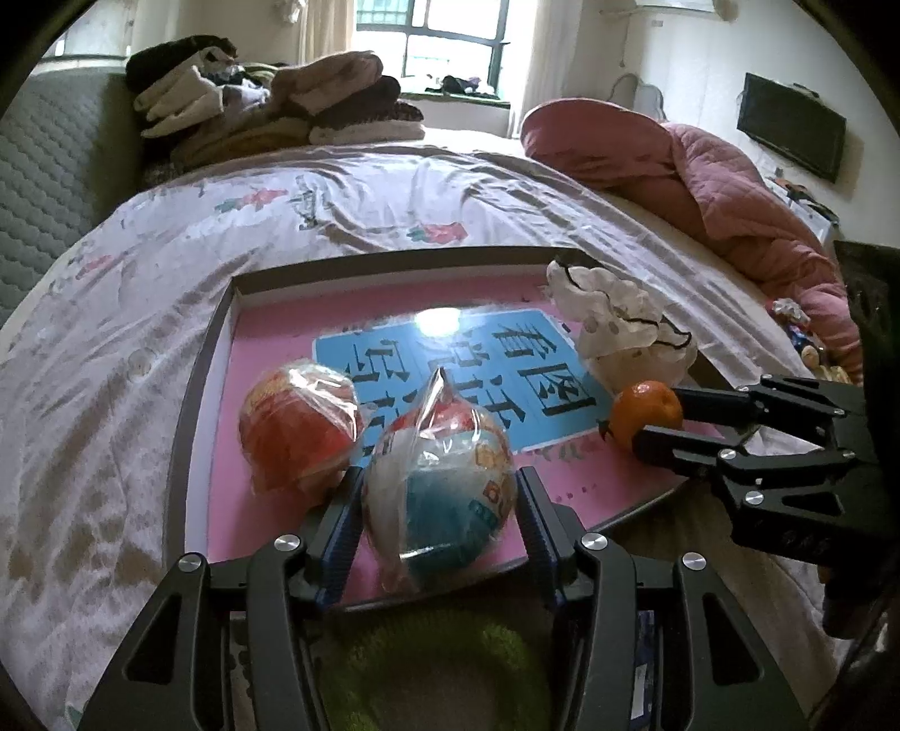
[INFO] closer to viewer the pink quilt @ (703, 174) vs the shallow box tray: The shallow box tray
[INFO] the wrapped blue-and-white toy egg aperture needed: 45 mm
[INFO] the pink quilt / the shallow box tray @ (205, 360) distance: 903 mm
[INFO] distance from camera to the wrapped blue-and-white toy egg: 92 mm
